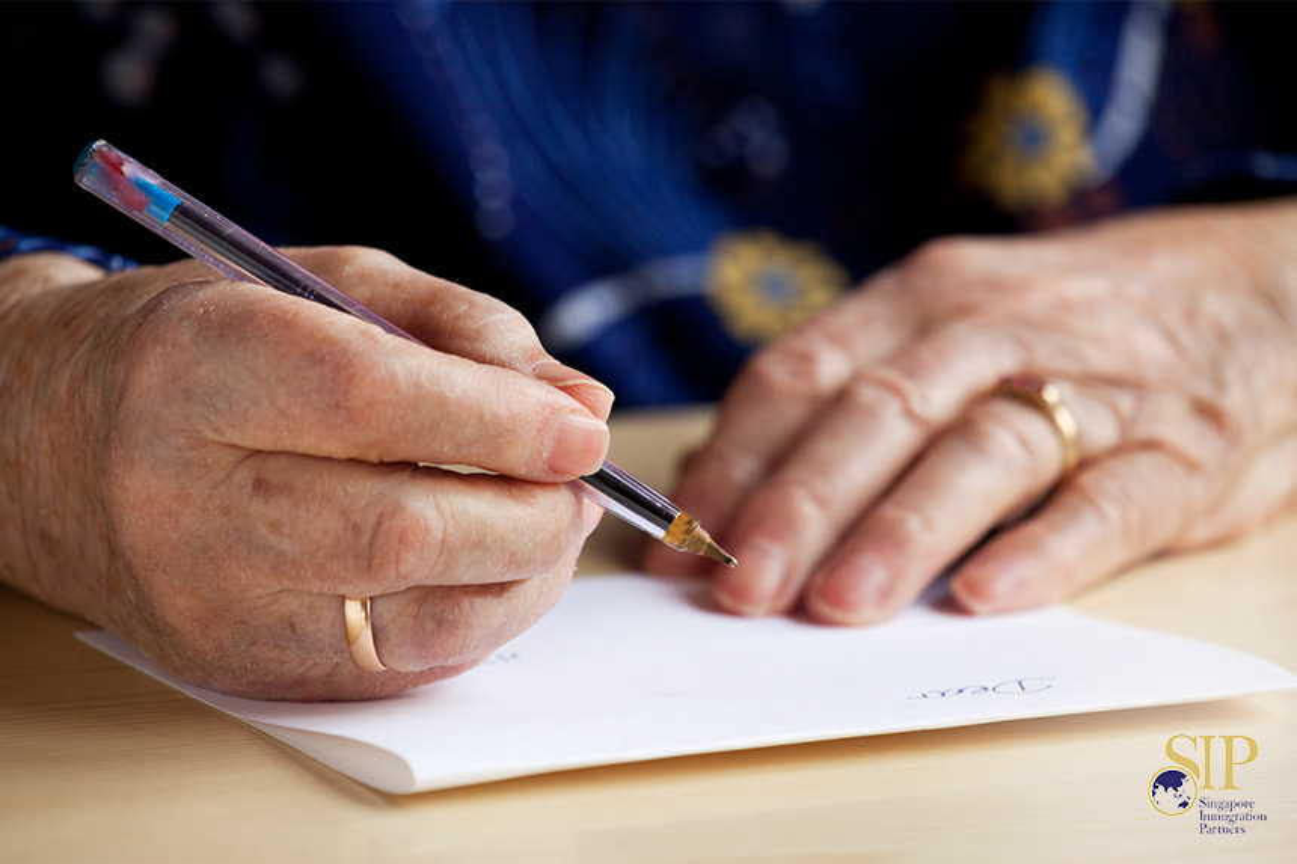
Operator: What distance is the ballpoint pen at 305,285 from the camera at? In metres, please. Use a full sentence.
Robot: The distance from the camera to the ballpoint pen at 305,285 is 0.277 metres.
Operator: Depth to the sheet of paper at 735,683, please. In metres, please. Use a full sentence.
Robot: Along the camera's viewing axis, the sheet of paper at 735,683 is 0.299 metres out.
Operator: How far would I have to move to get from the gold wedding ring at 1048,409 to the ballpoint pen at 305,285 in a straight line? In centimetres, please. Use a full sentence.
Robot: distance from the gold wedding ring at 1048,409 to the ballpoint pen at 305,285 is roughly 17.5 centimetres
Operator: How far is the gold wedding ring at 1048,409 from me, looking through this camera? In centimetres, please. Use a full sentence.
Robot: The depth of the gold wedding ring at 1048,409 is 38.0 centimetres.
